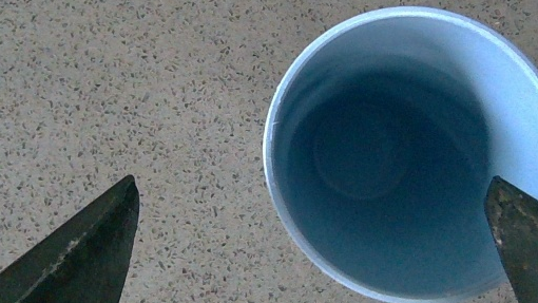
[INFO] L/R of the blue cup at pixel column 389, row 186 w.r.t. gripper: Right
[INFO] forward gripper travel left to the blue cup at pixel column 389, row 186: 8 centimeters
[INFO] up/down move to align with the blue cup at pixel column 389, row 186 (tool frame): 7 centimeters down
